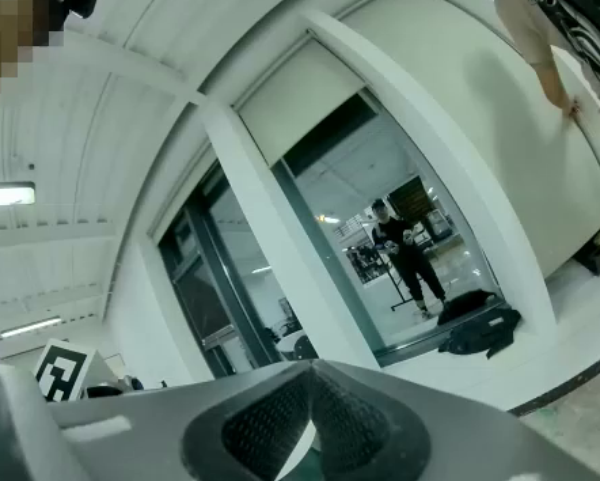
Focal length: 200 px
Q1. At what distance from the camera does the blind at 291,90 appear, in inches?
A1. 44.8 in.

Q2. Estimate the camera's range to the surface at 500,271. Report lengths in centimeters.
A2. 66.2 cm.

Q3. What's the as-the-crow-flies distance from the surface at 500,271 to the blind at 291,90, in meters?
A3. 1.483 m.

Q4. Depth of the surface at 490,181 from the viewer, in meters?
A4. 0.550 m.

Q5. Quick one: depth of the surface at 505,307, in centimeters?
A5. 66.4 cm.

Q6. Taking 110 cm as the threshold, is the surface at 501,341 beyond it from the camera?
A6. No.

